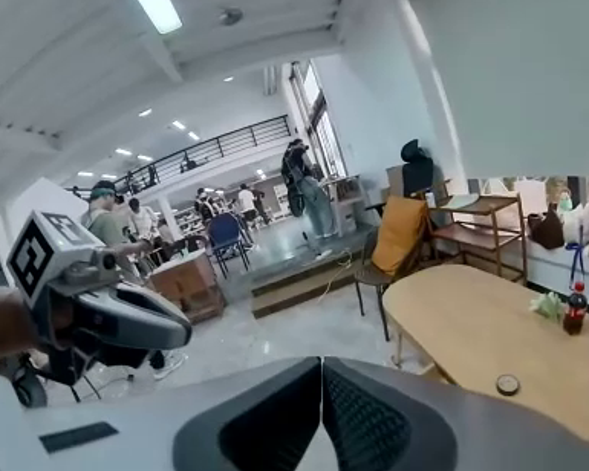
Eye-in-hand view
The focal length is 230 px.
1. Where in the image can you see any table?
x=508, y=321
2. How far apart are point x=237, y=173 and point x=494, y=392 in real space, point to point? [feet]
I get 13.1 ft.
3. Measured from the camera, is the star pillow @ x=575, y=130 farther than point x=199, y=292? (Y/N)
I can't see the star pillow here.
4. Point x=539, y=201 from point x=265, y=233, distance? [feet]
About 11.4 ft.
